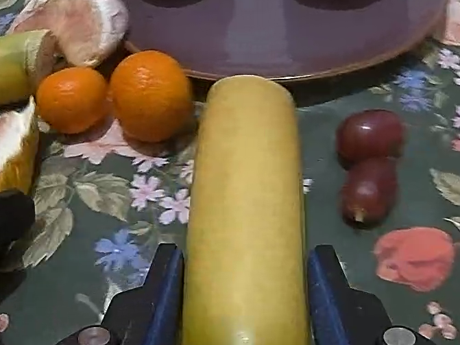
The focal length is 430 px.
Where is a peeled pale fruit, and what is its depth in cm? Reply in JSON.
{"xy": [245, 306], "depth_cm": 9.9}
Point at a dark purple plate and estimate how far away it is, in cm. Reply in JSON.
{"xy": [252, 21], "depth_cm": 22.1}
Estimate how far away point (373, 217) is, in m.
0.136
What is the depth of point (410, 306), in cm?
12.1
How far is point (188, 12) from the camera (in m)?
0.233
